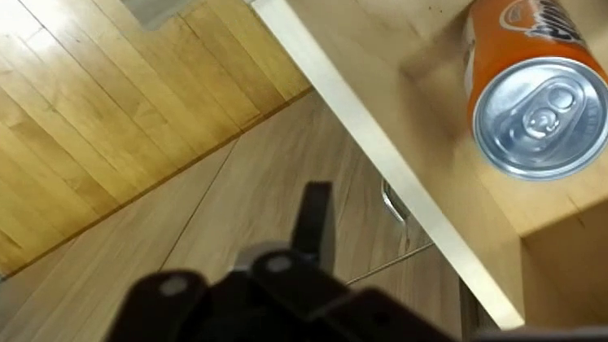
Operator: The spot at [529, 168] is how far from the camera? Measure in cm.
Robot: 22.4 cm
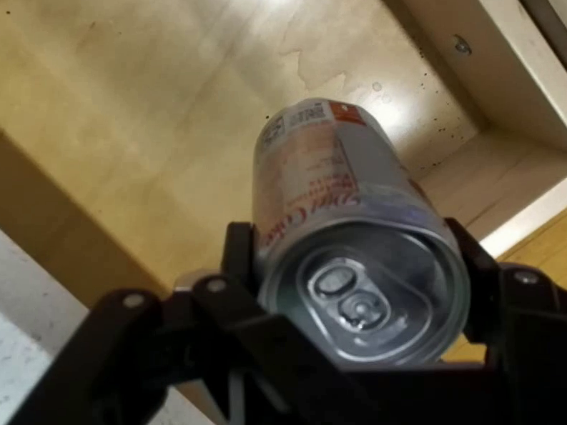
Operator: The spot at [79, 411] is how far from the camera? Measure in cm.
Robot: 8.4 cm
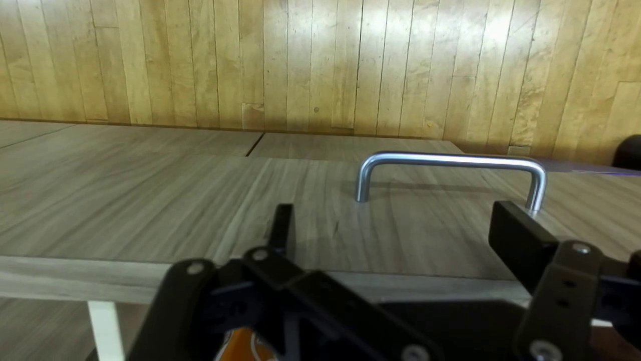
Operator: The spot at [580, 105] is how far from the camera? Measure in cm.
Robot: 88.0 cm
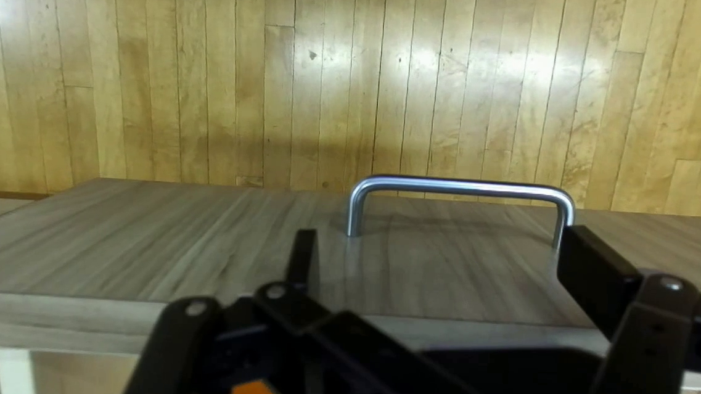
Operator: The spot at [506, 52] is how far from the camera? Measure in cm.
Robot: 87.7 cm
